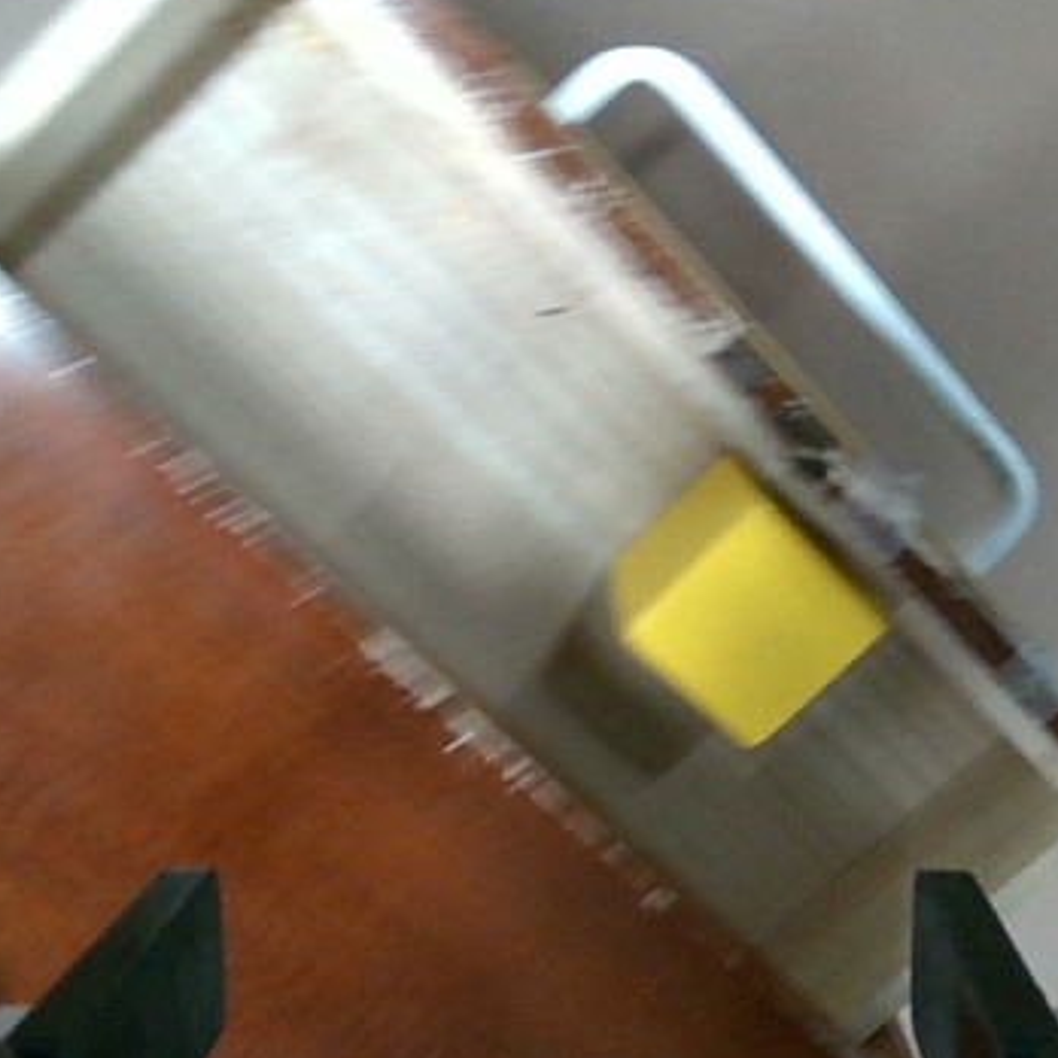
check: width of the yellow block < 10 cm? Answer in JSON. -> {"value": true}
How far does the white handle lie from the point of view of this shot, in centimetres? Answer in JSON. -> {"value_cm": 48.0}
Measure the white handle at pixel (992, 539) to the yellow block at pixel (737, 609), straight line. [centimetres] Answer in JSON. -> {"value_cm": 24.3}
